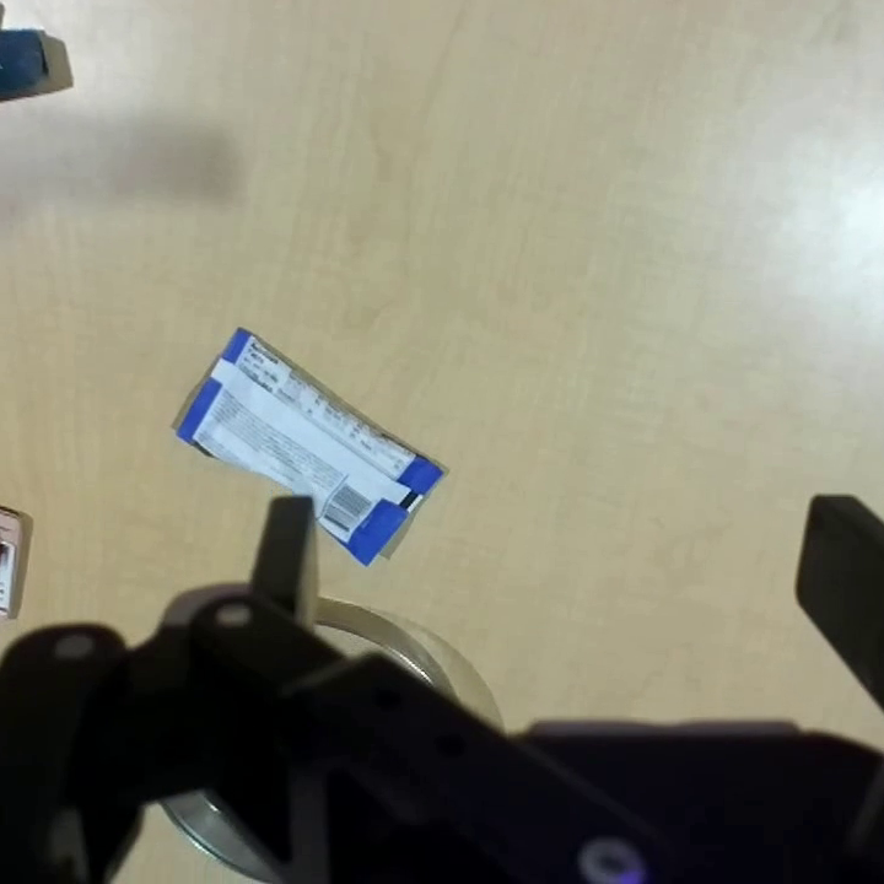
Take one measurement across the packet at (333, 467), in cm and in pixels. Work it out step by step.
Actual size ≈ 14.0 cm
Edges: (204, 377), (409, 520)
Size in the image = √((409 - 204)² + (520 - 377)²) = 250 px
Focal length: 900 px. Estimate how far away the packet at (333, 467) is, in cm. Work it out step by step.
Distance from the camera = focal length · actual size / size in the image = 900 · 14.0 / 250 = 50.4 cm
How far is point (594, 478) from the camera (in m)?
0.51
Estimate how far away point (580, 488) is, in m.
0.51
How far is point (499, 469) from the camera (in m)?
0.51
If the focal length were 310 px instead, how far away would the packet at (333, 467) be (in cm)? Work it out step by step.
Distance from the camera = focal length · actual size / size in the image = 310 · 14.0 / 250 = 17.4 cm
